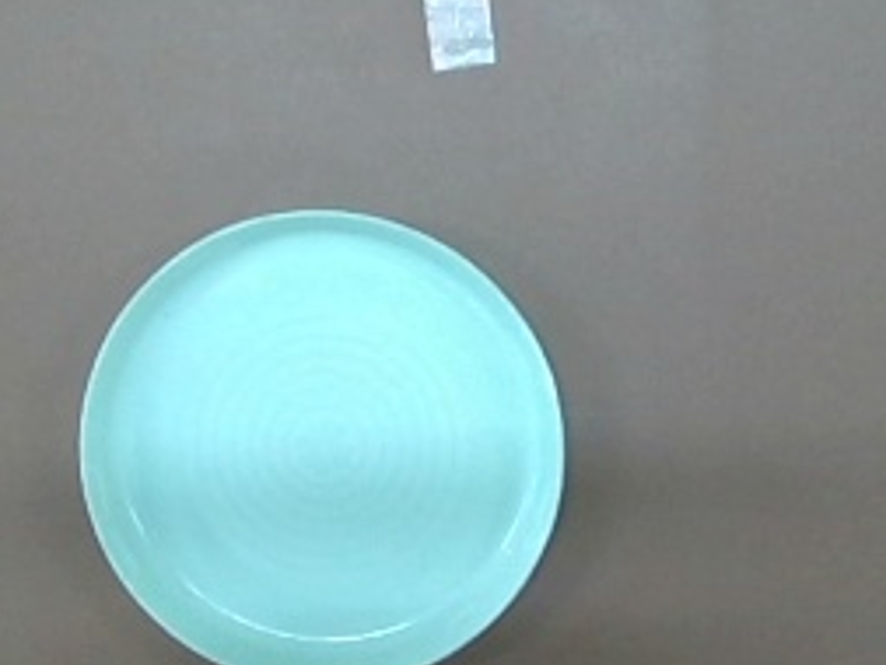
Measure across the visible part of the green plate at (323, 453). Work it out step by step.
Real size ≈ 18.5 cm
Opposite edges: (82, 449), (562, 449)
Size in pixels = 562 - 82 = 480 px
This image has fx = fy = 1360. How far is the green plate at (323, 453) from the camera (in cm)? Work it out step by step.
Depth = focal length * real size / size in pixels = 1360 * 18.5 / 480 = 52.4 cm
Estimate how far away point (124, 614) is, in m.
0.546
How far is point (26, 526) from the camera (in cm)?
54.2
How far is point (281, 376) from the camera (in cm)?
52.6
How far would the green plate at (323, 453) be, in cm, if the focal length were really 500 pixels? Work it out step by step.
Depth = focal length * real size / size in pixels = 500 * 18.5 / 480 = 19.3 cm
